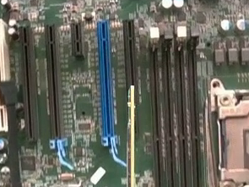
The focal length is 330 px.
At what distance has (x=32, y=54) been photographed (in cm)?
26.3

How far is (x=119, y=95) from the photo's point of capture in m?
0.27

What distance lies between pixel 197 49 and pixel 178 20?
0.03 m

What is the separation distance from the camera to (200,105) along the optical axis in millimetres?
270

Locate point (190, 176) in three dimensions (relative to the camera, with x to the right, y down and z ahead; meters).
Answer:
(0.053, 0.067, 0.263)

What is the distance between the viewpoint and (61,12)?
10.76 inches

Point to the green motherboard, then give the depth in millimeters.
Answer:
[89, 105], 268 millimeters

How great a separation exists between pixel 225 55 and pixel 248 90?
33 millimetres

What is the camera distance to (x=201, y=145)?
26.7 cm

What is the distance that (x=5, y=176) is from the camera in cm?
26.3

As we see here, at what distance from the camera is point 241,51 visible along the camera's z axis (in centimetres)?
26.9

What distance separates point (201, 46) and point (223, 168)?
0.10 meters

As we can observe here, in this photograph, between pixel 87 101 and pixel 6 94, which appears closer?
pixel 6 94

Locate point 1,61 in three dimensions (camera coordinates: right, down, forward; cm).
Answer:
(-9.4, -2.4, 25.5)

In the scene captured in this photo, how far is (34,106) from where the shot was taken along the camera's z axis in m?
0.26

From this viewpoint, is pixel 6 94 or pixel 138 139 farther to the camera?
pixel 138 139

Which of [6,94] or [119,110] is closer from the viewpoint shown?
[6,94]

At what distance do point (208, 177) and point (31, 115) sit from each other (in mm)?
149
